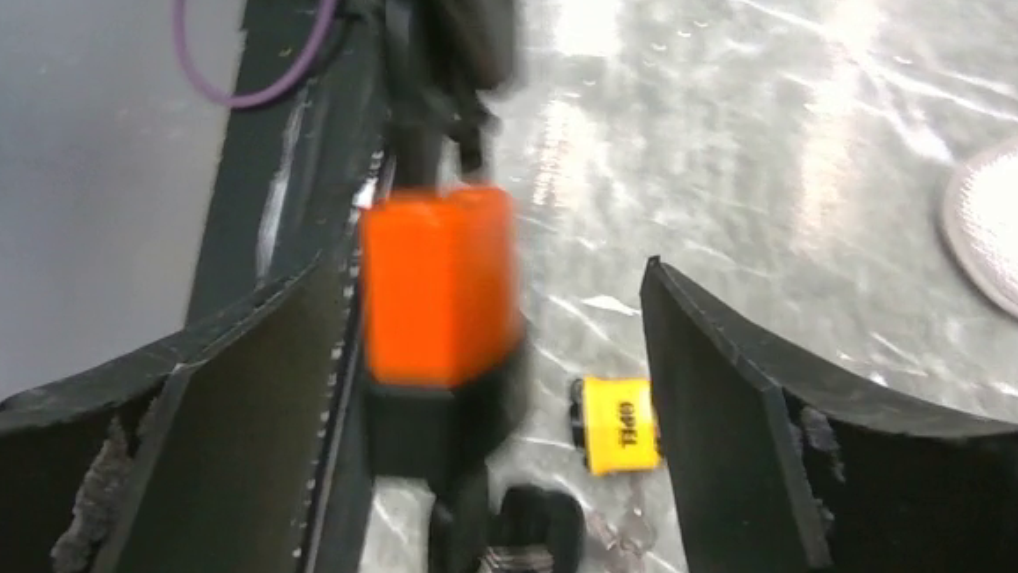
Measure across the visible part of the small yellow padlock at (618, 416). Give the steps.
Actual size ≈ 4.5 cm
Endpoints: (615, 379), (623, 472)
Size in the image = √((623 - 615)² + (472 - 379)²) = 93 px
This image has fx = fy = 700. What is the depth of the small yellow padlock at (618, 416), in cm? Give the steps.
Distance from the camera = focal length × actual size / size in the image = 700 × 4.5 / 93 = 33.9 cm
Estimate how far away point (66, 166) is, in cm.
50.5
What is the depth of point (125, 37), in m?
0.505
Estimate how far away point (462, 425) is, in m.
0.101
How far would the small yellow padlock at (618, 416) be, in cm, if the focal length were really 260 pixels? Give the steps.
Distance from the camera = focal length × actual size / size in the image = 260 × 4.5 / 93 = 12.6 cm
